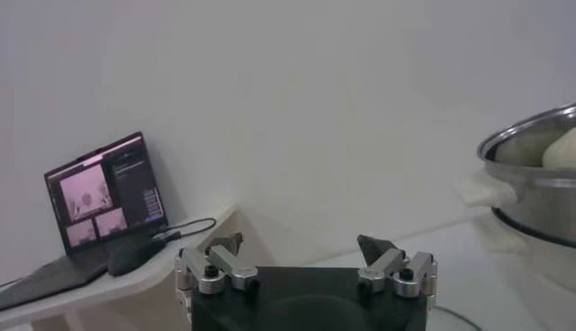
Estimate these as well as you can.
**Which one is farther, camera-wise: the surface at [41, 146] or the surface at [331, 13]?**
surface at [41, 146]

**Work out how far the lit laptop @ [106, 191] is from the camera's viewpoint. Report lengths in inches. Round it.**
32

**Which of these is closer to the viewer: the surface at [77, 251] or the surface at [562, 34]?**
surface at [562, 34]

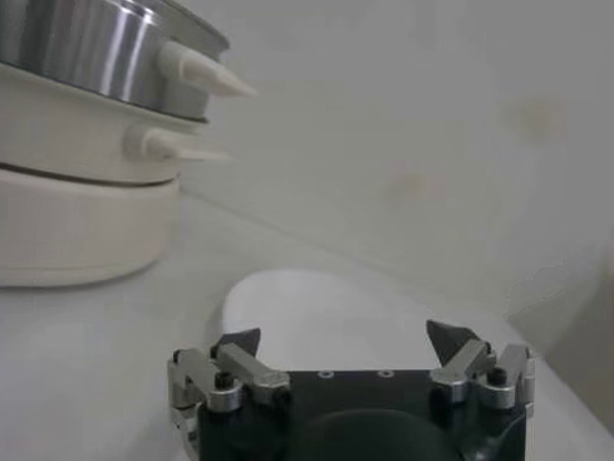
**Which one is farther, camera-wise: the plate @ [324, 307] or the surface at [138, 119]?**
plate @ [324, 307]

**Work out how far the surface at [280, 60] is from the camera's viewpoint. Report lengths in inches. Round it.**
26

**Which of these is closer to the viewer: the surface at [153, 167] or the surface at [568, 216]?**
surface at [153, 167]

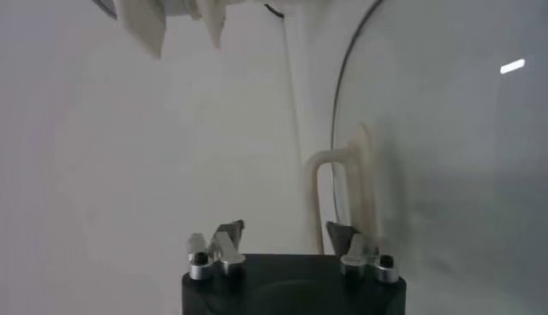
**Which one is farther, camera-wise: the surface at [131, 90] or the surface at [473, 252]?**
surface at [131, 90]

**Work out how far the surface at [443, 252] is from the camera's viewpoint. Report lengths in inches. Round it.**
7

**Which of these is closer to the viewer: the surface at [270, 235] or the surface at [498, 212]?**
surface at [498, 212]

